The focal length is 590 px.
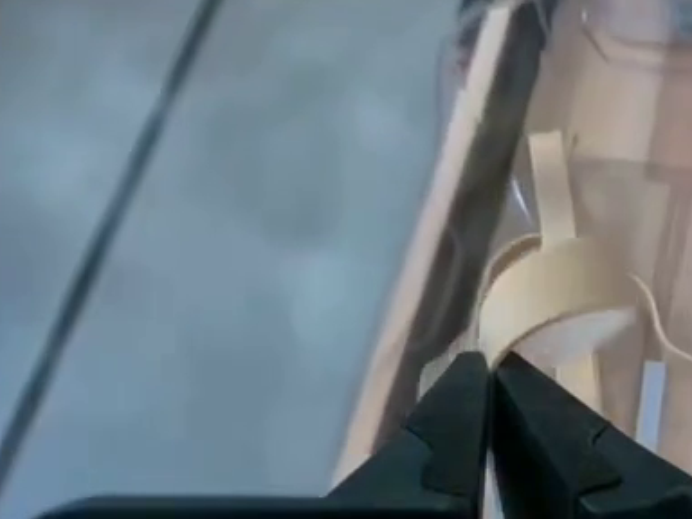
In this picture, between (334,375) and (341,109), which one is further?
(341,109)

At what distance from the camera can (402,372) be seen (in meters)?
0.28

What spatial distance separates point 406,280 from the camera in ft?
0.99

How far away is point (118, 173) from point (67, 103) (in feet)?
1.28

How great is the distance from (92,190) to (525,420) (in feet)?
6.28

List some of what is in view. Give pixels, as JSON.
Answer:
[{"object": "tan rubber band", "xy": [570, 301]}]

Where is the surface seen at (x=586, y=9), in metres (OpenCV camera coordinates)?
(0.138, -0.144, 0.321)

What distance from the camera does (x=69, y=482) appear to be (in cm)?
151.8

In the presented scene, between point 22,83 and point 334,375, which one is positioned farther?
point 22,83

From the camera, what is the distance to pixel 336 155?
147.9cm

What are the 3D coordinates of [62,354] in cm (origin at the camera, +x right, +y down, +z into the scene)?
(-74.0, 25.3, 166.5)

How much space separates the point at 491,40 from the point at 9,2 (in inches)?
98.98

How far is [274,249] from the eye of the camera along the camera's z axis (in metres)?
1.47

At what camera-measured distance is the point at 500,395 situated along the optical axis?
0.280 feet

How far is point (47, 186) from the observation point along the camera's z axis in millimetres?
1913

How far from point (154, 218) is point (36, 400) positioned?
0.56 m

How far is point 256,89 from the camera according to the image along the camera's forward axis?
1.67 m

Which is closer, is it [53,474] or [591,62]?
[591,62]
